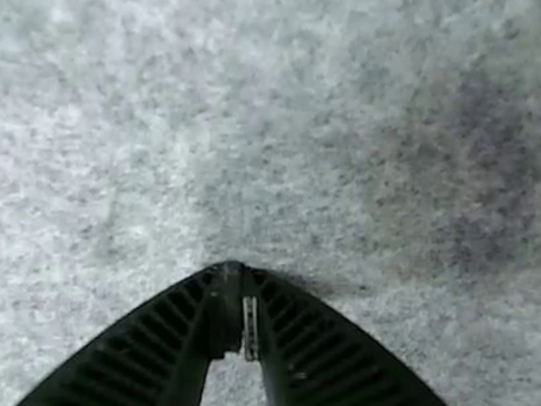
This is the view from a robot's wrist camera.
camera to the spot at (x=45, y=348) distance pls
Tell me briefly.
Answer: Maybe 15.9 cm.
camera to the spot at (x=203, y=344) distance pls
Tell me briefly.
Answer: Maybe 11.7 cm.
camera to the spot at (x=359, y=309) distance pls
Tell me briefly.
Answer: Maybe 15.2 cm.
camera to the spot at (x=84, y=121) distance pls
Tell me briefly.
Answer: Maybe 13.1 cm.
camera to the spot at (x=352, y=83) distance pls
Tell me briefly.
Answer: Maybe 12.6 cm.
